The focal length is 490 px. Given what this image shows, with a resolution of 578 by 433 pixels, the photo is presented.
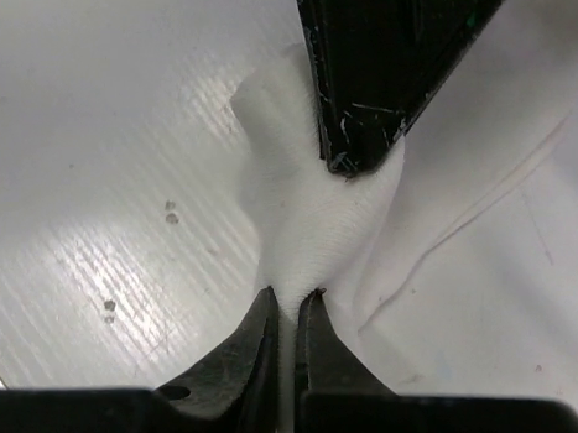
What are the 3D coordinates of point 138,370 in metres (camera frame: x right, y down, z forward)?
(-0.054, 0.056, 0.174)

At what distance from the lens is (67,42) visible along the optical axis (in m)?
0.198

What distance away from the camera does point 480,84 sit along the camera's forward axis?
19.2 centimetres

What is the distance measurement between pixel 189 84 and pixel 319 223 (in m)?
0.089

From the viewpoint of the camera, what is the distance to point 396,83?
0.113 meters

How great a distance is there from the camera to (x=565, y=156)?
192 mm

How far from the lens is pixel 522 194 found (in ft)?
0.619

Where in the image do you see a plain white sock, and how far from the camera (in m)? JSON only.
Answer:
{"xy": [329, 215], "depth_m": 0.142}

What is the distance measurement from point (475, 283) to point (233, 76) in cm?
12.4

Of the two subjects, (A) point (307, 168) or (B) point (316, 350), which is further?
(A) point (307, 168)

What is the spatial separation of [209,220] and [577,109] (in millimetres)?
155

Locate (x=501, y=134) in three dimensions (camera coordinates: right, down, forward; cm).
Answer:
(8.4, -3.2, 19.0)

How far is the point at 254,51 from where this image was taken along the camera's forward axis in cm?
19.8

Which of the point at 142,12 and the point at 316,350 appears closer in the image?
the point at 316,350

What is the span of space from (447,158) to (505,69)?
1.76 inches

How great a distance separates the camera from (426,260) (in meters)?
0.183

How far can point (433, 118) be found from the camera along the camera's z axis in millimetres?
189

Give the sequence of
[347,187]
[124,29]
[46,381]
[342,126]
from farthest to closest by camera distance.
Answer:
[124,29] > [46,381] > [347,187] > [342,126]
